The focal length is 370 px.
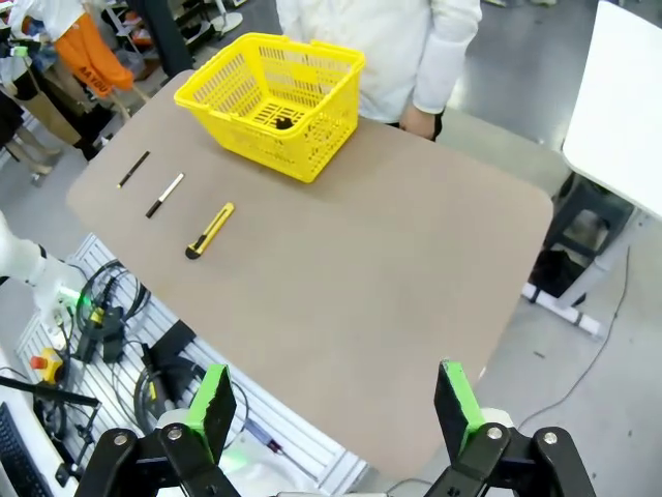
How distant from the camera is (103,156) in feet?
3.23

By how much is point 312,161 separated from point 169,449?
0.67 m

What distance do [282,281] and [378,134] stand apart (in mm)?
387

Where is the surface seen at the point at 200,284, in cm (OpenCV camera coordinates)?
(-25.8, 5.3, 71.0)

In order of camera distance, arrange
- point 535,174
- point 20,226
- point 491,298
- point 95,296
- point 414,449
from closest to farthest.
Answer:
1. point 414,449
2. point 491,298
3. point 95,296
4. point 535,174
5. point 20,226

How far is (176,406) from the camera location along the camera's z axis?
2.383ft

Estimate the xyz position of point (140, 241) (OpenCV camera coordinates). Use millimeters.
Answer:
(-440, -36, 791)

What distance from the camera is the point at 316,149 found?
2.266ft

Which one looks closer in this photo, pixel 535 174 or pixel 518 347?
pixel 518 347

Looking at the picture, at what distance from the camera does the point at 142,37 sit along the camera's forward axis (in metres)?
2.79

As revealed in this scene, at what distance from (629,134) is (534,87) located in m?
1.62

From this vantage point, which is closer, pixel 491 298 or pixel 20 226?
pixel 491 298

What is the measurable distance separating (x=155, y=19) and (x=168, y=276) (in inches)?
87.21

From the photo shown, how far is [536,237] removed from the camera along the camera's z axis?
0.63m

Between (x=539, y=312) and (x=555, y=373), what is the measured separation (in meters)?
0.28

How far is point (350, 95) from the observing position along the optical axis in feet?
2.20

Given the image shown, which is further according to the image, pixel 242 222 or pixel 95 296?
pixel 95 296

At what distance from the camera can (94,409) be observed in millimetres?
690

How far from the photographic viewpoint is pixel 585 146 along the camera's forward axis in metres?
0.71

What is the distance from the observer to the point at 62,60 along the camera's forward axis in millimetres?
1879

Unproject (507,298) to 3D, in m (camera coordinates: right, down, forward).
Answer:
(0.298, 0.070, 0.589)

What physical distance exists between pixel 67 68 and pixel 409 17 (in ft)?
8.49

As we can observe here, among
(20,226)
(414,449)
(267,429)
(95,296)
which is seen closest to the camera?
(414,449)
